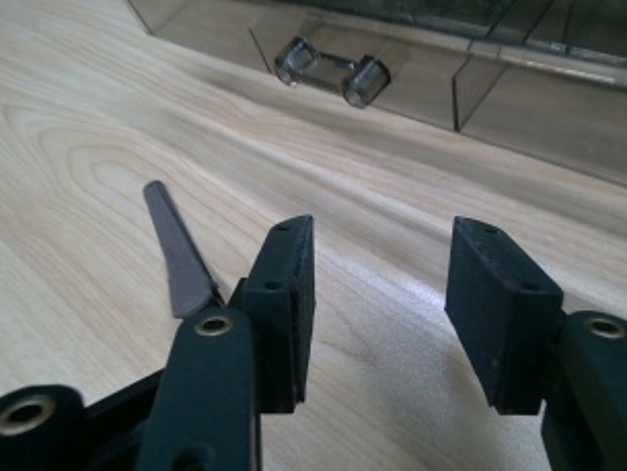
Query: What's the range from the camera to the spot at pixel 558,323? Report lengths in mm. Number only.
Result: 69
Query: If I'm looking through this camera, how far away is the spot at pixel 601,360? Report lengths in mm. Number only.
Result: 58
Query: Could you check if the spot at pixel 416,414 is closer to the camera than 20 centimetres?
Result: Yes
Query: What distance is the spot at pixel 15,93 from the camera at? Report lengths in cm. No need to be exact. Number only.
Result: 26
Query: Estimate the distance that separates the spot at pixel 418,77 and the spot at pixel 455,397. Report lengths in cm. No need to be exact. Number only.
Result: 8
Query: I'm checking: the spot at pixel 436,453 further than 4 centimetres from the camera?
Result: Yes
